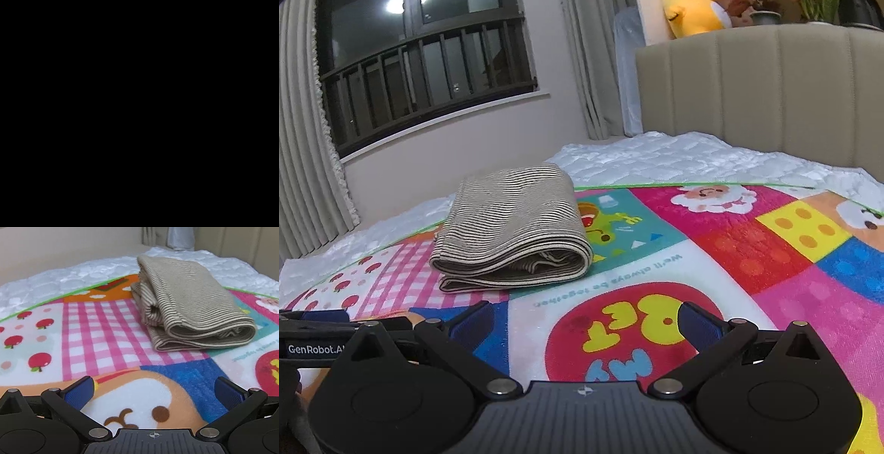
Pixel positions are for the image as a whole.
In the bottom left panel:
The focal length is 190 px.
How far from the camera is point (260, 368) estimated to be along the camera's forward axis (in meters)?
0.221

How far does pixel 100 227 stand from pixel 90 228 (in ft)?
0.293

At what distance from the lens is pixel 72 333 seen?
25.1 cm

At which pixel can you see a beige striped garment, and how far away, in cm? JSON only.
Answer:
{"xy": [191, 302], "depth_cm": 26.4}

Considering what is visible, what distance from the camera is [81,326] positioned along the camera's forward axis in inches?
10.56

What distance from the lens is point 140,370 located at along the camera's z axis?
20.5 centimetres

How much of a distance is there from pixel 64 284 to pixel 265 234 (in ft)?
2.618

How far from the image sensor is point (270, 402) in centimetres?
7.7

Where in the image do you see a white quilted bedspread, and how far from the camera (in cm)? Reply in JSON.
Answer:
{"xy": [52, 276], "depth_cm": 49.8}

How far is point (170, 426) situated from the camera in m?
0.151

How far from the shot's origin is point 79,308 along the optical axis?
0.321 meters

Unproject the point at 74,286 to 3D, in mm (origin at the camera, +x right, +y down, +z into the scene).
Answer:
(-158, -130, 427)

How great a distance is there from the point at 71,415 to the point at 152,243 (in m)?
1.738

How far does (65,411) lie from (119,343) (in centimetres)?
16.9

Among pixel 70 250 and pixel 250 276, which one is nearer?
pixel 250 276

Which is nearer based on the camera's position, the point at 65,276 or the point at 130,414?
the point at 130,414

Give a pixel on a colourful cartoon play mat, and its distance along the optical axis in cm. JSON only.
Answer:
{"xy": [102, 329], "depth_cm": 26.6}

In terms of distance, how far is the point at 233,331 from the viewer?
0.252 metres

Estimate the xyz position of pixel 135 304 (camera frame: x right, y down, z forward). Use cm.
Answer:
(-0.8, -6.5, 34.7)

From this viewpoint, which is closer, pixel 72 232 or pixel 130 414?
pixel 130 414
